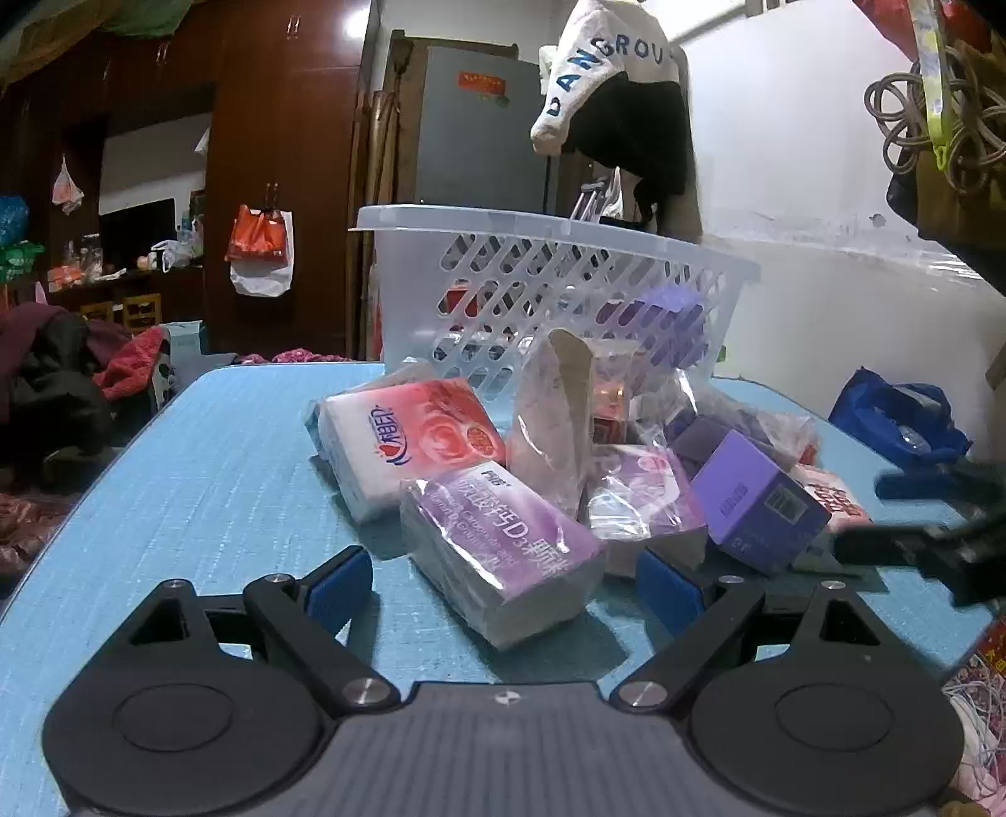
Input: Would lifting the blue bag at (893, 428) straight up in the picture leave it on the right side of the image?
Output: yes
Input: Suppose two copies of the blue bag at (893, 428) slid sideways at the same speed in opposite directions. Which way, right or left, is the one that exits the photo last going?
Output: left
